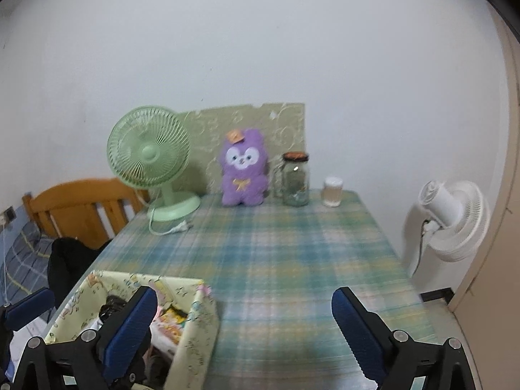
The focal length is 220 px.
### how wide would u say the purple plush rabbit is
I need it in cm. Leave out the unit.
12.2

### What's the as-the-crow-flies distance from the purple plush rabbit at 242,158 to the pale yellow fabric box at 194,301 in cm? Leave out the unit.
45.5

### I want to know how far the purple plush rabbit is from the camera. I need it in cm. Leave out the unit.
59.5

